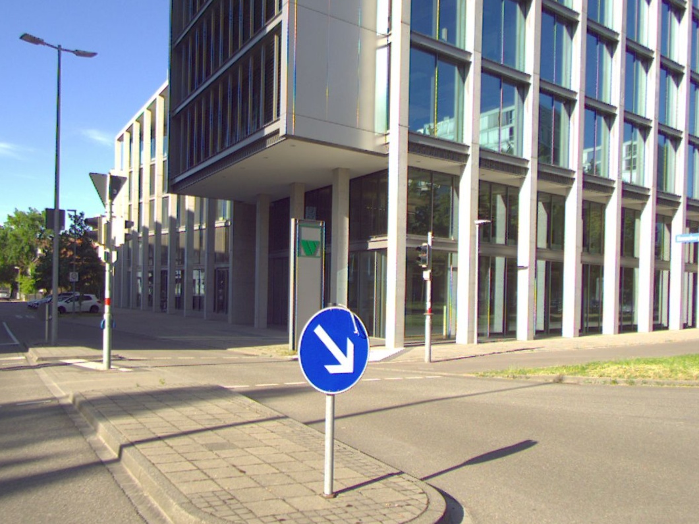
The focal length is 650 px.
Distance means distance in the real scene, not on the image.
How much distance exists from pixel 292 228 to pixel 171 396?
12.3 m

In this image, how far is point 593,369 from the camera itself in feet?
51.5

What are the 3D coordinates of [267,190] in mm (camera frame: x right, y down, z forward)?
(-4324, -3581, 33902)

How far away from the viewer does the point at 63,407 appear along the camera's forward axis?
8.07 m

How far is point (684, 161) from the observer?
4008 cm

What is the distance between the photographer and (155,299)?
52.3 m

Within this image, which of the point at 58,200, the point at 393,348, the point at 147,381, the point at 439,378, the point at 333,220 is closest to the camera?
the point at 147,381

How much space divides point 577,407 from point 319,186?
77.7 ft

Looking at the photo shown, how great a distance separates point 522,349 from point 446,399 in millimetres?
12964

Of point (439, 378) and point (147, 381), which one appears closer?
point (147, 381)

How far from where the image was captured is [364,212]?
2873 centimetres

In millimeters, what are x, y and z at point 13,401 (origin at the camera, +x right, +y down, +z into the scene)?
(-4698, 1883, 8497)

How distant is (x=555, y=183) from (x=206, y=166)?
16183mm

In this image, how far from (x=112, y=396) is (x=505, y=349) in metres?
16.6

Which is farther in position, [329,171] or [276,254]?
[276,254]

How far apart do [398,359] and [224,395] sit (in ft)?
32.9

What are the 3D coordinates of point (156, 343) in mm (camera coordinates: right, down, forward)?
(-6434, 2615, 21068)

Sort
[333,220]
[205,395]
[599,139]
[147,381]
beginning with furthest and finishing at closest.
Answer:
1. [599,139]
2. [333,220]
3. [147,381]
4. [205,395]

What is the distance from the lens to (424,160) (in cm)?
2676

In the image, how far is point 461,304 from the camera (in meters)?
26.5

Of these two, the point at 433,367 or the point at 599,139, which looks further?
the point at 599,139

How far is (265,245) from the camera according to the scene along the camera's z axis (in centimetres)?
3379

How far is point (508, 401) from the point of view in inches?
406
